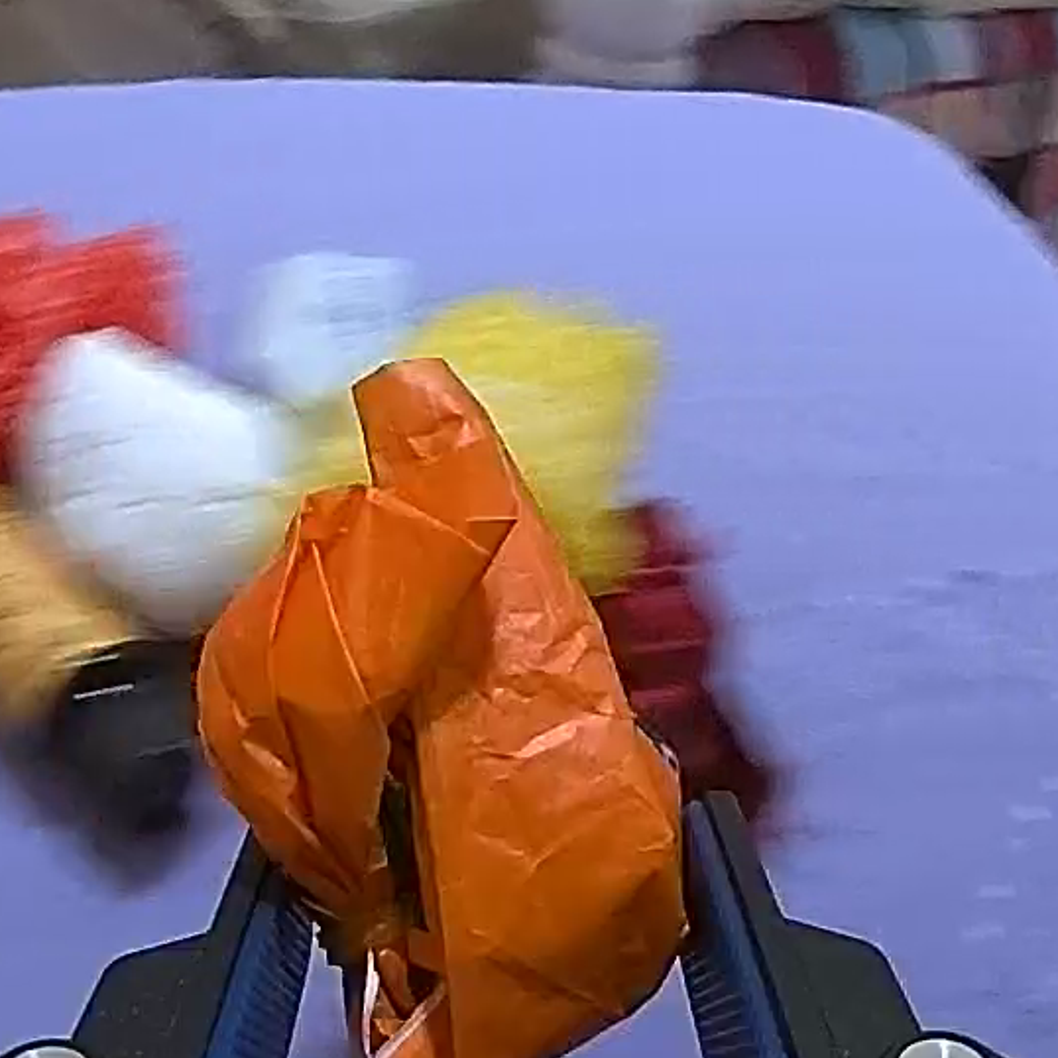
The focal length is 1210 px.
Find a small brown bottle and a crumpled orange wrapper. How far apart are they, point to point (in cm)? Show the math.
Small brown bottle: at (34, 604), depth ≈ 18.0 cm
Crumpled orange wrapper: at (457, 722), depth ≈ 10.2 cm
Gap in the image plane ≈ 6.9 cm
Depth gap = 18.0 − 10.2 = 7.8 cm
Distance = √(gap in the image plane² + depth gap²) = √(6.9² + 7.8²) = 10.4 cm
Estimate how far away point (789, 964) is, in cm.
8.7
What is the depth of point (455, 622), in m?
0.106
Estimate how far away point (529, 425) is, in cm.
17.9
